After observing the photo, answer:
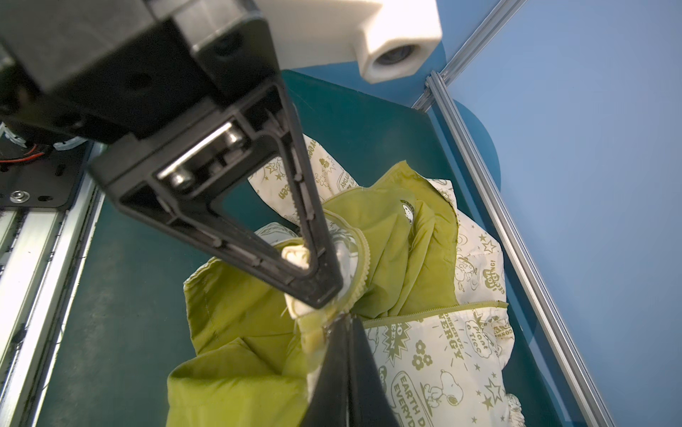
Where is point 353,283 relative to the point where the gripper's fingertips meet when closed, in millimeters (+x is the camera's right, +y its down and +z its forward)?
(6, -14, 12)

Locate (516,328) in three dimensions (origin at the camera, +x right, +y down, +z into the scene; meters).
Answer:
(0.365, 0.262, 0.502)

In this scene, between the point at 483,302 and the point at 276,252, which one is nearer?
the point at 276,252

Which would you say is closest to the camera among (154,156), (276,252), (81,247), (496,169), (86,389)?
(154,156)

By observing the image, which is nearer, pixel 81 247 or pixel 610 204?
pixel 81 247

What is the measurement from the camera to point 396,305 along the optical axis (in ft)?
1.176

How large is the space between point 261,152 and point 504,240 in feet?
1.917

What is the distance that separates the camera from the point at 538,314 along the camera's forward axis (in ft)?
1.503

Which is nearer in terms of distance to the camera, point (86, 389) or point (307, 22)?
point (307, 22)

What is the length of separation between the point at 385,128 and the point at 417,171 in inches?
5.32

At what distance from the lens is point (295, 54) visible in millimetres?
102

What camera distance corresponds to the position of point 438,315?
378mm

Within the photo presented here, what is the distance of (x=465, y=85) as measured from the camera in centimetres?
67.7

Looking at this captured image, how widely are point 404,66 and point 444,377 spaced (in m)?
0.386

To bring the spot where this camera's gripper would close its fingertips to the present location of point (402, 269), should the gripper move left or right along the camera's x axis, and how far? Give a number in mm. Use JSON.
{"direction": "right", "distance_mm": 94}

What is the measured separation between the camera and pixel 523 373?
1.496ft

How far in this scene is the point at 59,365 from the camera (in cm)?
21.7

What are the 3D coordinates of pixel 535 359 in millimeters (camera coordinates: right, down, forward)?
(393, 314, 486)

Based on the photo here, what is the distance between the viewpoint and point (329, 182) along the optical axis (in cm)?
40.4

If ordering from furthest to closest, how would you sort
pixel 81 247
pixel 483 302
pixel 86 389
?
pixel 483 302
pixel 81 247
pixel 86 389

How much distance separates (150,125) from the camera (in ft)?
0.236

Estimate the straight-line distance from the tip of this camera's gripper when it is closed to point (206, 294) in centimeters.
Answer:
18.5

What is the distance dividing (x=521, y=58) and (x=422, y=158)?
0.299 metres

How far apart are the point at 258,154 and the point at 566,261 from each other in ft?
2.017

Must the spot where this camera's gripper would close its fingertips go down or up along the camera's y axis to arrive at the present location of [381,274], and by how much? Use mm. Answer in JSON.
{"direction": "down", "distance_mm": 56}

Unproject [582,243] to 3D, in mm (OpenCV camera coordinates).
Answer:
(448, 84, 446)

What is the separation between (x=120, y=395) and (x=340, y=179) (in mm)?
339
